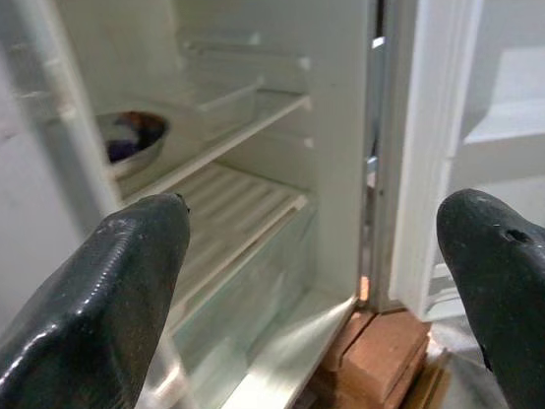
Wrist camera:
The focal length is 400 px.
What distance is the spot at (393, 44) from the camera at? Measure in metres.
0.508 m

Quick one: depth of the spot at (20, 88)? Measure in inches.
8.4 in

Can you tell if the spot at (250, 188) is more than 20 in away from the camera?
yes

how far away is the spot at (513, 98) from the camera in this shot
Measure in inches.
22.4 in

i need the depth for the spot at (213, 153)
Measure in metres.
0.488 m

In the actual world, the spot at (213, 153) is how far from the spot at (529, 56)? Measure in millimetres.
458 mm

